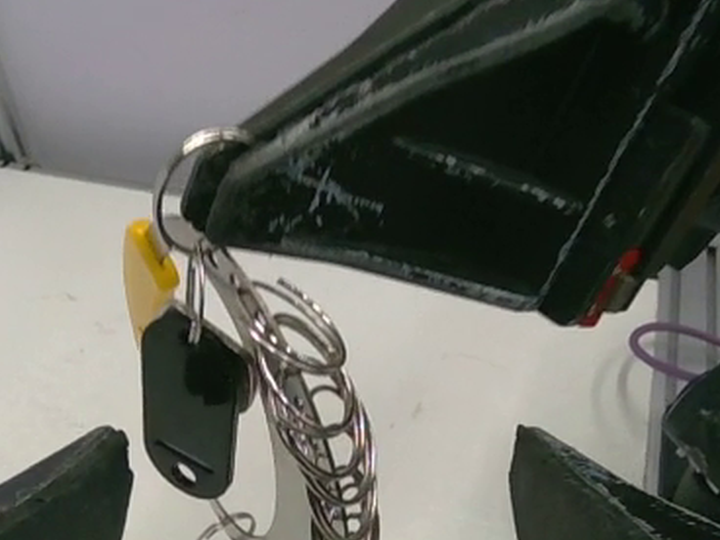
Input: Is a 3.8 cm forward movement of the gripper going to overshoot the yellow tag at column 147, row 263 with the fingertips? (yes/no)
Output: Yes.
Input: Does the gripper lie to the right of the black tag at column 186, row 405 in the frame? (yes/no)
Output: Yes.
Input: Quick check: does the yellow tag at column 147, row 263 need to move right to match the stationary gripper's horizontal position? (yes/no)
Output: Yes.
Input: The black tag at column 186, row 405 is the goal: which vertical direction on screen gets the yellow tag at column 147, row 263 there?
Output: Down.
